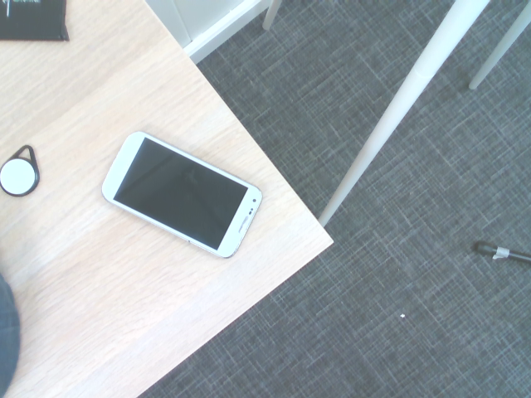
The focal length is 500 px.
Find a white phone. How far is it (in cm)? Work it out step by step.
Position in the image: (183, 193)
Opposite edges: (114, 160), (248, 227)
Apparent span = sqrt((248 - 114)**2 + (227 - 160)**2) = 150 px
Actual span ~ 12.1 cm
Depth = focal length * actual span / apparent span = 500 * 12.1 / 150 = 40.3 cm
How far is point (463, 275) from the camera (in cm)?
109.7
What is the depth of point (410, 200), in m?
1.106
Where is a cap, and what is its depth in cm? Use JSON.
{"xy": [5, 332], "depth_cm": 39.1}
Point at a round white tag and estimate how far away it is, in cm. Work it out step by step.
Position in the image: (17, 173)
Opposite edges: (19, 148), (19, 196)
Apparent span = 196 - 148 = 48 px
Actual span ~ 3.9 cm
Depth = focal length * actual span / apparent span = 500 * 3.9 / 48 = 40.6 cm
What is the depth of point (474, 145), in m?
1.113
